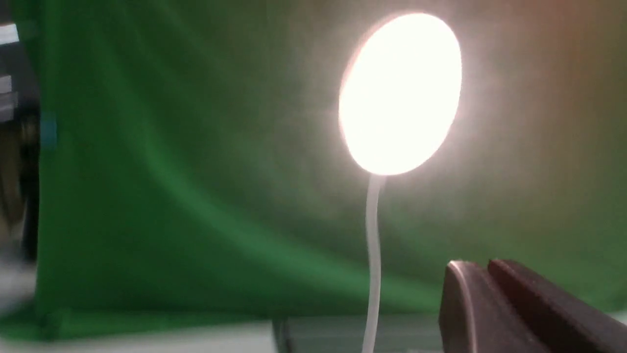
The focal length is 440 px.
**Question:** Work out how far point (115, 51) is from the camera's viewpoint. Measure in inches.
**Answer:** About 22.4 inches.

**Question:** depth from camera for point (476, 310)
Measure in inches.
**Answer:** About 3.5 inches.

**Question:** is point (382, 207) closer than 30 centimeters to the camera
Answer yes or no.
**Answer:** No.

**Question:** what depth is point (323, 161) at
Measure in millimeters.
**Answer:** About 627 millimeters.

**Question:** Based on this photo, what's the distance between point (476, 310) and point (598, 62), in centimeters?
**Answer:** About 71.5 centimeters.

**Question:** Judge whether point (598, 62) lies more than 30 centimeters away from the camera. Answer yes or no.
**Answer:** Yes.

